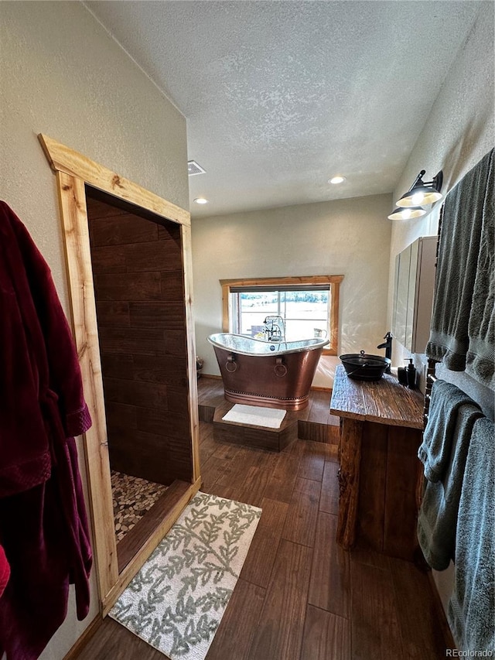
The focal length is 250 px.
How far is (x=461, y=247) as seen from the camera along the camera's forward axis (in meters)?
0.87

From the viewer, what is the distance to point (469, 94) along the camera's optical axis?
1.16m

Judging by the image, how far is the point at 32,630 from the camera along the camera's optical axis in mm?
794

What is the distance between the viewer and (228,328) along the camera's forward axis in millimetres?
4000

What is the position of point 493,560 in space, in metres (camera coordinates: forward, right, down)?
(0.60, 0.60, 0.56)

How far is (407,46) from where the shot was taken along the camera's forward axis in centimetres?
123

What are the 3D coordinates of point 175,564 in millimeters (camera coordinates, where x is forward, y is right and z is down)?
(1438, -419, 1373)

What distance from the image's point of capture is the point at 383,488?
1.47 meters

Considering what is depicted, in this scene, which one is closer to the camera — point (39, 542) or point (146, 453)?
point (39, 542)

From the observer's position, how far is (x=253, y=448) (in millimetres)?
2559

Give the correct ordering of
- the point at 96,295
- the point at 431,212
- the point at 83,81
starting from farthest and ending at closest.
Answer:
the point at 96,295, the point at 431,212, the point at 83,81

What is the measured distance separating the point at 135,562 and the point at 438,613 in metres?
1.57

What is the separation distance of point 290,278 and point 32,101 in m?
3.09

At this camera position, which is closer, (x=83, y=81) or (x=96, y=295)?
(x=83, y=81)

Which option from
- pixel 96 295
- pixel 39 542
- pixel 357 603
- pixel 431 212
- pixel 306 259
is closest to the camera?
pixel 39 542

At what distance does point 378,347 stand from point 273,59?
7.08 ft

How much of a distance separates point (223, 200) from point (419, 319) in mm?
2804

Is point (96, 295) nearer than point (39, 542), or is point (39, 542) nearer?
point (39, 542)

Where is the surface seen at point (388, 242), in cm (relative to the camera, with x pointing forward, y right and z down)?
(315, 181, -112)

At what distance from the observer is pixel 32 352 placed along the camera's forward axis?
0.73 m

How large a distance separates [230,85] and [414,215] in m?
1.50

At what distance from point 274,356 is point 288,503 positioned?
1.42 m

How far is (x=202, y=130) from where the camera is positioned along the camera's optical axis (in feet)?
5.96
